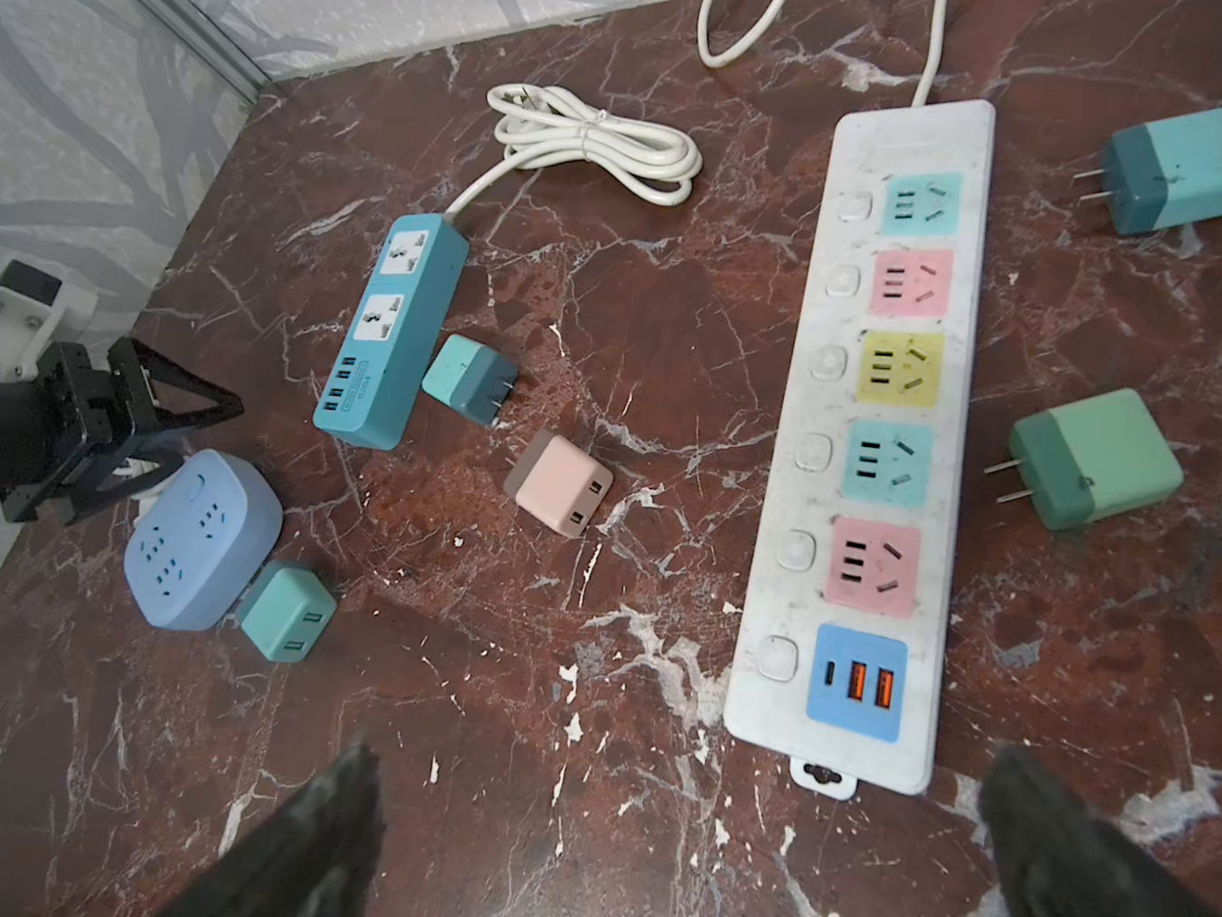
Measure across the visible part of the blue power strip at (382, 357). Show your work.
True size ≈ 16.2 cm
Edge pixels: (351, 442), (436, 215)
Size in the image = √((436 - 351)² + (442 - 215)²) = 242 px
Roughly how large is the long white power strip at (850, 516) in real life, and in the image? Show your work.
True size ≈ 31.4 cm
Edge pixels: (823, 792), (892, 109)
Size in the image = √((892 - 823)² + (792 - 109)²) = 686 px
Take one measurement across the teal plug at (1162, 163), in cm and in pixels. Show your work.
True size ≈ 4.5 cm
Edge pixels: (1154, 121), (1176, 225)
Size in the image = √((1176 - 1154)² + (225 - 121)²) = 106 px
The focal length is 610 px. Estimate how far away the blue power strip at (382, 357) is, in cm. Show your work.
Depth = focal length · true size / size in the image = 610 · 16.2 / 242 = 40.8 cm
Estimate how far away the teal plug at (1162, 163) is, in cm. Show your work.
Depth = focal length · true size / size in the image = 610 · 4.5 / 106 = 25.9 cm
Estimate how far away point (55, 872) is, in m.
0.385
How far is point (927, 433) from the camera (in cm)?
25.8
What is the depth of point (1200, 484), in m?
0.242
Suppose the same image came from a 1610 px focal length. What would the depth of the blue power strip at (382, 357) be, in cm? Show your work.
Depth = focal length · true size / size in the image = 1610 · 16.2 / 242 = 107.8 cm
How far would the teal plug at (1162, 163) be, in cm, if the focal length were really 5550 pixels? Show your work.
Depth = focal length · true size / size in the image = 5550 · 4.5 / 106 = 235.6 cm
